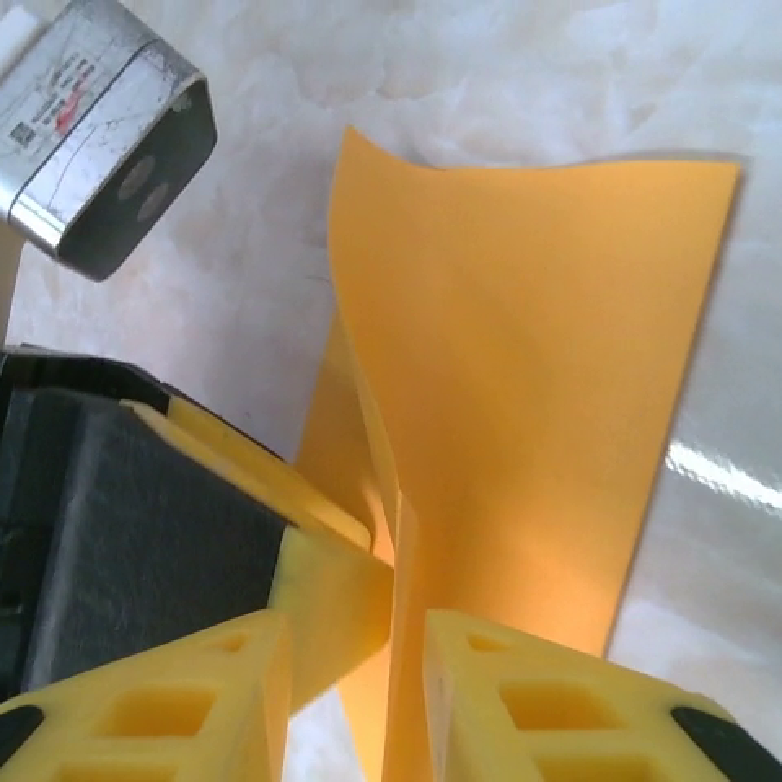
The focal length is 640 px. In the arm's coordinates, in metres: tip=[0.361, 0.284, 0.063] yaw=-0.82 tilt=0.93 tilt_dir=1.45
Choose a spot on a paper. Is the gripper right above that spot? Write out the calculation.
Paper: pixel (535, 375)
Spot straight below the gripper: (523, 608)
Error right in the image ≈ 0.007 m
Error up in the image ≈ 0.048 m
Image right, in the arm's axes = (cos(yaw), sin(yaw)) = (cos(-0.82), sin(-0.82)) = (0.682, -0.731)
Image up, in the arm's axes = (-sin(yaw), cos(yaw)) = (0.731, 0.682)
Move = error right · image right + error up · image up = 0.007 · (0.682, -0.731) + 0.048 · (0.731, 0.682) = (0.040, 0.028) m
New position = tip + move = (0.361, 0.284) + (0.040, 0.028) = (0.401, 0.312) m
Distance to move = √(0.040² + 0.028²) = 0.049 m
Lined up (within 0.02 m)? 0.049 ≥ 0.02, so no
